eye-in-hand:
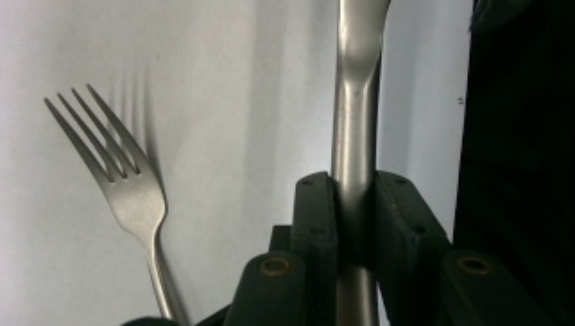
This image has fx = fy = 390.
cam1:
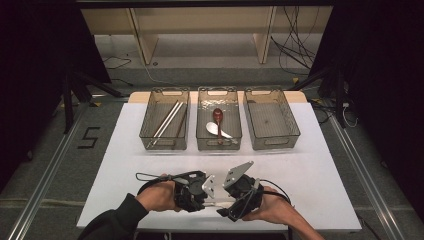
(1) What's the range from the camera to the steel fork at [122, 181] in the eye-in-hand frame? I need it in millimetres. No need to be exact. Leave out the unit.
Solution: 171
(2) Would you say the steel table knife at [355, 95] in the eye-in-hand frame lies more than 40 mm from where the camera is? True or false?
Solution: True.
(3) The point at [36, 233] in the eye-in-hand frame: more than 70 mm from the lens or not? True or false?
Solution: True.
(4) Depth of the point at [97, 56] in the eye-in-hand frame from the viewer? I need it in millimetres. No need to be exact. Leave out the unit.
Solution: 173
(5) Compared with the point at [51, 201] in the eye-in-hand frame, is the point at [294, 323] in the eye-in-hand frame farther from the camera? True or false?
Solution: False.
